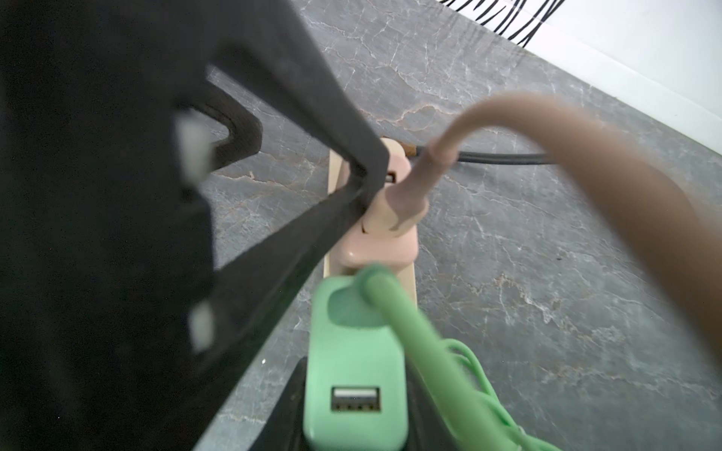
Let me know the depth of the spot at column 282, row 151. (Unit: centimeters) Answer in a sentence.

The camera is separated from the spot at column 282, row 151 by 17.9 cm.

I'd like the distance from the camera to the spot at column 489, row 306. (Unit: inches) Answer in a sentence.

The estimated depth of the spot at column 489, row 306 from the camera is 6.1 in.

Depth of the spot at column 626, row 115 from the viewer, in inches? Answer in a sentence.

The camera is separated from the spot at column 626, row 115 by 9.1 in.

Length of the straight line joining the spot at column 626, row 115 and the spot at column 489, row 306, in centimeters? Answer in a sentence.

The estimated distance from the spot at column 489, row 306 to the spot at column 626, row 115 is 23.3 cm.

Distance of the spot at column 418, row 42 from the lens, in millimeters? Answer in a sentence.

The spot at column 418, row 42 is at a depth of 239 mm.

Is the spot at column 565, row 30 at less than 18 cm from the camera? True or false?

false

